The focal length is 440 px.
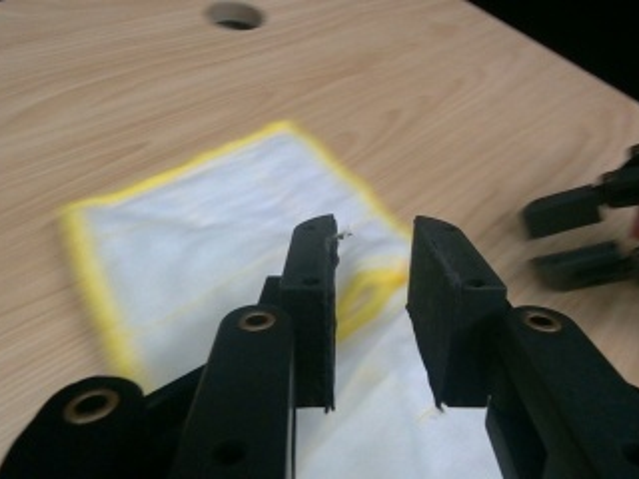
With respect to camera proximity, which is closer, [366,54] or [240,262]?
[240,262]

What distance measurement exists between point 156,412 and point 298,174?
0.685ft

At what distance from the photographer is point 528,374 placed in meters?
0.061

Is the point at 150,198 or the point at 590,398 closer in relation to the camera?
the point at 590,398

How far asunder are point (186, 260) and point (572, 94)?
36.0cm

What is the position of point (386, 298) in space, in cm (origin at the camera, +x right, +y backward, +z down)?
(3.4, -21.9, 3.0)

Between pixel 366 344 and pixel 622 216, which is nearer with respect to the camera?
pixel 366 344

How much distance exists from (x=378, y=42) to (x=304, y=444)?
1.089 ft

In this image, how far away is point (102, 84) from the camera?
28.8 centimetres

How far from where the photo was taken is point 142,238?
0.221 metres

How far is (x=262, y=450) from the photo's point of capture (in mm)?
48

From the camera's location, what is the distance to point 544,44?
1.605ft

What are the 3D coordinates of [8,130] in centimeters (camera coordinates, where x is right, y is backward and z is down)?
(-17.7, -25.1, -6.2)

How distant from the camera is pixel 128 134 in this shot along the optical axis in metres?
0.264

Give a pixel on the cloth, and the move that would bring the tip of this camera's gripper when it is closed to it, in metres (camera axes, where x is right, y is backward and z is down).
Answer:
(200, 228), offset (-0.075, -0.116, -0.013)

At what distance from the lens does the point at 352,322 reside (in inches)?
8.17

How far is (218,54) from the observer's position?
329 mm

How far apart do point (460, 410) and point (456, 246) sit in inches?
5.11
